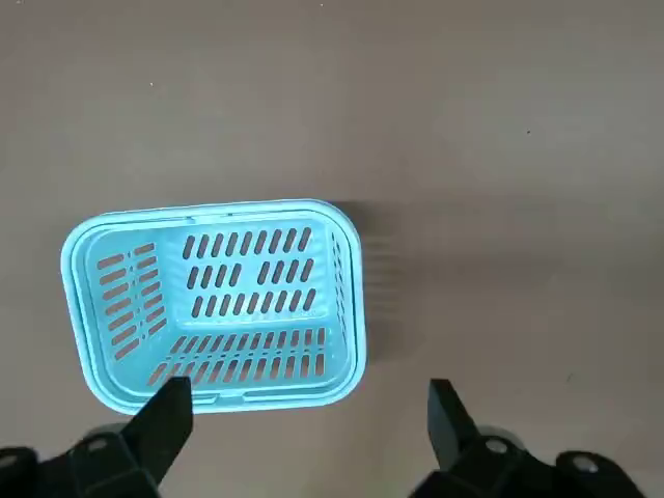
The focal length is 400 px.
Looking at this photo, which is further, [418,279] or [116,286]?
[418,279]

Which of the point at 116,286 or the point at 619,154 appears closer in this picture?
the point at 116,286

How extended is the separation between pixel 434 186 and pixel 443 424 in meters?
0.507

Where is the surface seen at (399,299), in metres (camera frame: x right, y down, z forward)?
(0.102, 0.069, 0.624)

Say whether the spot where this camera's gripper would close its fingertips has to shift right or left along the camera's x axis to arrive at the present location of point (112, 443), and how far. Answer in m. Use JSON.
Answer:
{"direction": "left", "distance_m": 0.046}

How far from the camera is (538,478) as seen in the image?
0.302 ft

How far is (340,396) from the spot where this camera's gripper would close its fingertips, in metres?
0.320

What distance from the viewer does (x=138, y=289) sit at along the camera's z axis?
541 millimetres

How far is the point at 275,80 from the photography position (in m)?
0.560

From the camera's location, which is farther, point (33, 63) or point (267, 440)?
point (267, 440)

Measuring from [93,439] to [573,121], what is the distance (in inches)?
26.04

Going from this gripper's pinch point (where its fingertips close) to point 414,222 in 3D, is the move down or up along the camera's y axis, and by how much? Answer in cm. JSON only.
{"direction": "up", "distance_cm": 9.9}

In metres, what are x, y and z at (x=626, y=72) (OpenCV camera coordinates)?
(0.406, -0.254, 0.555)

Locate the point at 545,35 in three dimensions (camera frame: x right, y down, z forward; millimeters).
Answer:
(289, -300, 546)

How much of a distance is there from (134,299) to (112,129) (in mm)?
249

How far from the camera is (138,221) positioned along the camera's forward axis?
1.386 feet

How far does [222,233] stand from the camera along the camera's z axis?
0.601 meters

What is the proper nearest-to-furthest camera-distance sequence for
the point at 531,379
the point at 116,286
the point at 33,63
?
the point at 116,286 < the point at 33,63 < the point at 531,379

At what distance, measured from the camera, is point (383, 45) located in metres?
0.550

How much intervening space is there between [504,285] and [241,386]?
1.357ft

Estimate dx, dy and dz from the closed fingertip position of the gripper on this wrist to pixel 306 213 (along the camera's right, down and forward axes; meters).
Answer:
(-0.020, -0.094, 0.264)

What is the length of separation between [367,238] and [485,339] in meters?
0.250

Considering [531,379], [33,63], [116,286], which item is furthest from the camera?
[531,379]

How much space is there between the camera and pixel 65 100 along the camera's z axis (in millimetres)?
566

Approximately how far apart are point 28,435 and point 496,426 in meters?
0.787

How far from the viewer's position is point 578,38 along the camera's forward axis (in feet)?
1.793

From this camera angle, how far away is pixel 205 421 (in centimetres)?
66.8
